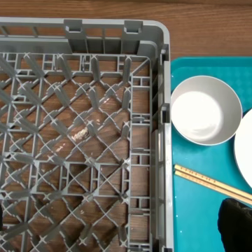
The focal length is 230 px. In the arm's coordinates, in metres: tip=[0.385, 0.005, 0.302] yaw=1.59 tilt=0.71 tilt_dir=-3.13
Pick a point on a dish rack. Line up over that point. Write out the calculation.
Dish rack: pixel (27, 28)
Where the gripper would land: (109, 191)
Gap right in the image ≈ -0.145 m
Gap up in the image ≈ 0.271 m
Image right, in the arm's axes = (cos(yaw), sin(yaw)) = (cos(1.59), sin(1.59)) = (-0.019, 1.000)
Image up, in the arm's axes = (-sin(yaw), cos(yaw)) = (-1.000, -0.019)
Move = gap right × image right + gap up × image up = -0.145 × (-0.019, 1.000) + 0.271 × (-1.000, -0.019) = (-0.268, -0.150) m
New position = tip + move = (0.385, 0.005) + (-0.268, -0.150) = (0.117, -0.145) m
Distance to move = √((-0.268)² + (-0.150)²) = 0.307 m
Already lined up (within 0.02 m)? 0.307 ≥ 0.02, so no
